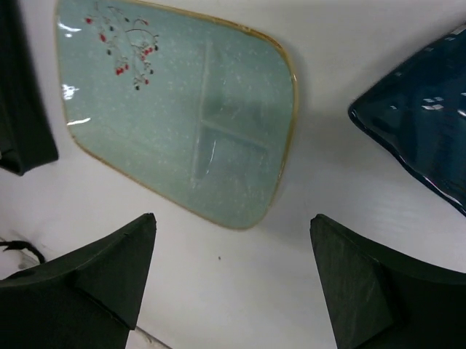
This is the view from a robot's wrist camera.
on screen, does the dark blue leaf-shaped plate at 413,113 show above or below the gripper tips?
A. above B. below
A
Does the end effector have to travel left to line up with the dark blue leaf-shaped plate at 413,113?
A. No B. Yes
A
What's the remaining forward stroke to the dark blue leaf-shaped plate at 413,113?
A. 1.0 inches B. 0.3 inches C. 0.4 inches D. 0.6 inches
A
